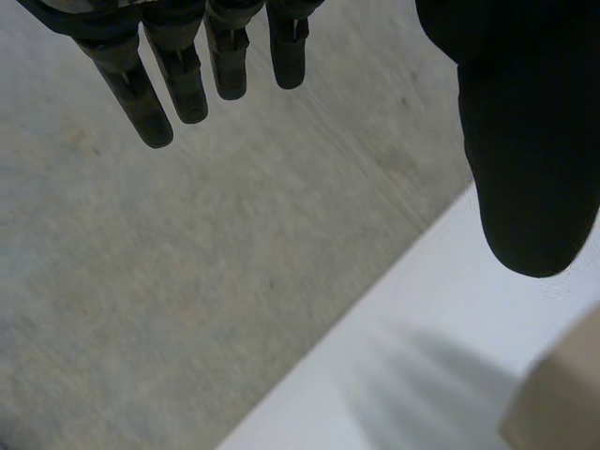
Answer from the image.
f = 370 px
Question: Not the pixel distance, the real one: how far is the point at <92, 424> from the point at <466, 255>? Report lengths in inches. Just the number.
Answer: 19.3

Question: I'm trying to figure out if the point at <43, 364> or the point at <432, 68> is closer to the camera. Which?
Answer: point at <43, 364>

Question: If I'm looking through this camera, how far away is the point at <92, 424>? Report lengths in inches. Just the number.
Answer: 18.0

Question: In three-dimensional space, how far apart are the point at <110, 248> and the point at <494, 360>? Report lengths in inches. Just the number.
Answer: 17.0

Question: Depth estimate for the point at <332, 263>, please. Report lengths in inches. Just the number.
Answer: 19.6

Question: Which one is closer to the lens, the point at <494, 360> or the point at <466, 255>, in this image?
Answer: point at <494, 360>

